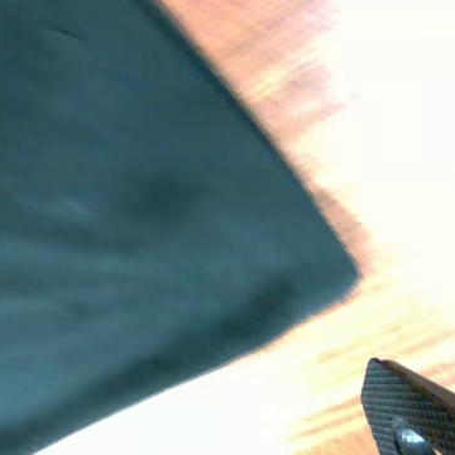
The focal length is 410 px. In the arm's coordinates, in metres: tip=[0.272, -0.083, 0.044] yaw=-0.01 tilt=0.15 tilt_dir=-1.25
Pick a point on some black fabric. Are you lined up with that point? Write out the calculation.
Black fabric: at (48, 220)
Where the gripper would land: (168, 239)
Offset right in the picture ~ -0.040 m
Offset up in the picture ~ 0.009 m
Picture right, in the arm's axes = (cos(yaw), sin(yaw)) = (cos(-0.01), sin(-0.01)) = (1.000, -0.010)
Picture up, in the arm's axes = (-sin(yaw), cos(yaw)) = (0.010, 1.000)
Move = offset right * picture right + offset up * picture up = -0.040 * (1.000, -0.010) + 0.009 * (0.010, 1.000) = (-0.040, 0.009) m
Target = tip + move = (0.272, -0.083) + (-0.040, 0.009) = (0.232, -0.074) m
Length of the move = sqrt((-0.040)**2 + 0.009**2) = 0.041 m
Lined up (within 0.02 m)? 0.041 >= 0.02, so no
